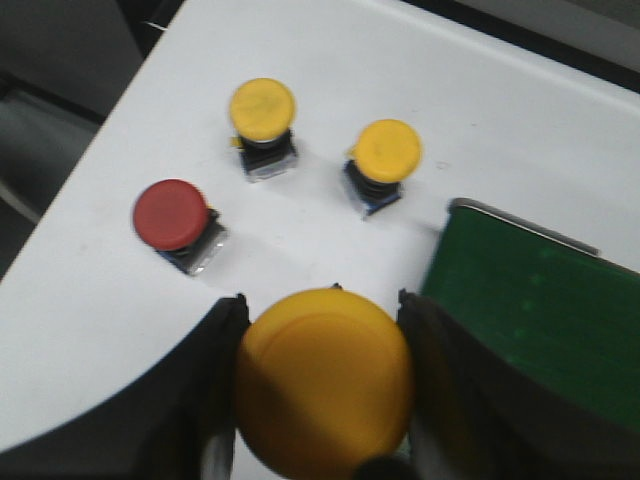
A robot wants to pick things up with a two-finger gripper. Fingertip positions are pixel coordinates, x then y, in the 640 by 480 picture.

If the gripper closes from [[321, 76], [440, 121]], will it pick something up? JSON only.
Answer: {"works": false, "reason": "misses"}

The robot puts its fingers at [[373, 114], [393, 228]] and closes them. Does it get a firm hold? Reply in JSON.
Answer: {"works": true}

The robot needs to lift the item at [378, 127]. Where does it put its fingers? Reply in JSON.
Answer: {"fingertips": [[335, 149], [423, 190]]}

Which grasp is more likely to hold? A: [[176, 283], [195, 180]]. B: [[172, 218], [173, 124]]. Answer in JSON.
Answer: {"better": "A", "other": "finger_hits_object"}

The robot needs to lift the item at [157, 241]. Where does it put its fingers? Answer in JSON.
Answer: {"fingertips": [[121, 220], [236, 233]]}

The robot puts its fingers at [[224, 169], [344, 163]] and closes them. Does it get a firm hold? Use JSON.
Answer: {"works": false, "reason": "slips"}

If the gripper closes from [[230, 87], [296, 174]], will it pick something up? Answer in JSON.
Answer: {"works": true}

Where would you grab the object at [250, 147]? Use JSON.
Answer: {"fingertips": [[214, 131], [309, 128]]}

